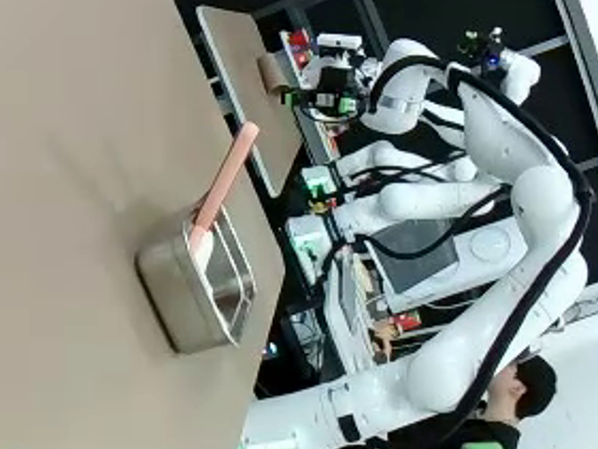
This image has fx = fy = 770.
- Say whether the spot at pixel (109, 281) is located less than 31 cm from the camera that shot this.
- no
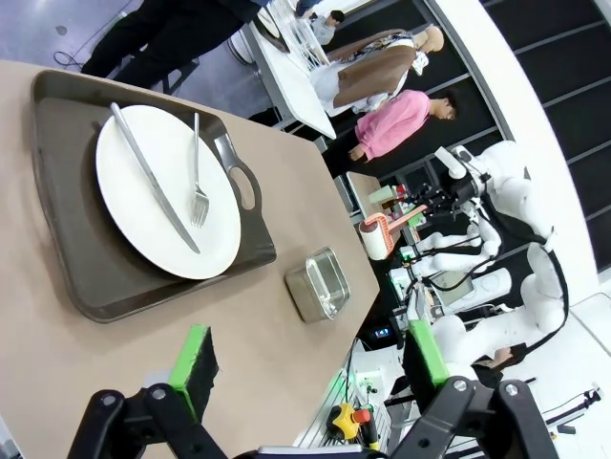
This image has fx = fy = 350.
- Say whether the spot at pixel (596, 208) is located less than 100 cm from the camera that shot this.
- no
